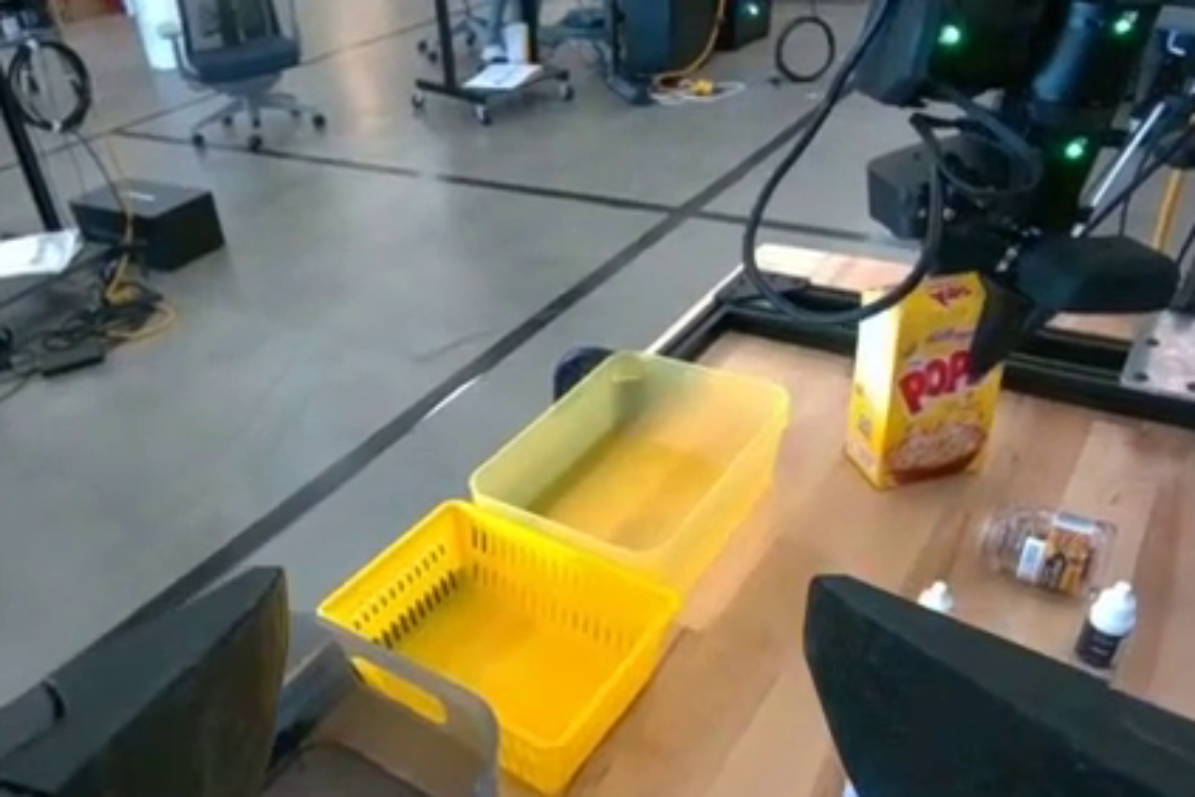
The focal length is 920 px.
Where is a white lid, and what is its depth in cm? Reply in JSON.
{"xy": [1114, 609], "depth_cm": 43.2}
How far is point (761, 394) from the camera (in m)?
0.576
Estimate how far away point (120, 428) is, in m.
2.457
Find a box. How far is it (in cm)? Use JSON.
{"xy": [919, 416], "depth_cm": 55.3}
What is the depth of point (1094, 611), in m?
0.439
